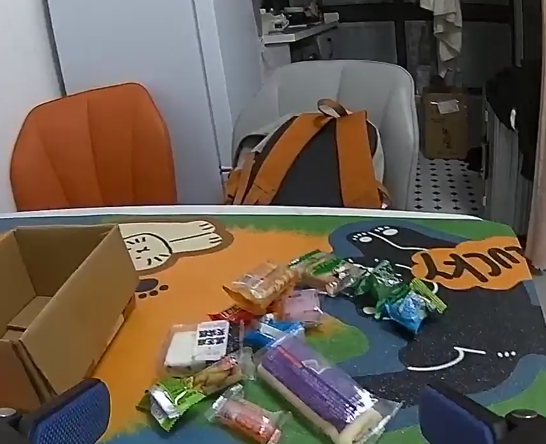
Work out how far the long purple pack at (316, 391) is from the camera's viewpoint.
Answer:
347 mm
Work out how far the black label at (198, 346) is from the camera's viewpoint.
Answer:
422 mm
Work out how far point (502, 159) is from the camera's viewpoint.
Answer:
1766 mm
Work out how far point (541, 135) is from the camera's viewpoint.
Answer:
1519 mm
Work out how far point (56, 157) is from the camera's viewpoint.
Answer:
1274 mm
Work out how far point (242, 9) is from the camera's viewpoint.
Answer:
1469 mm
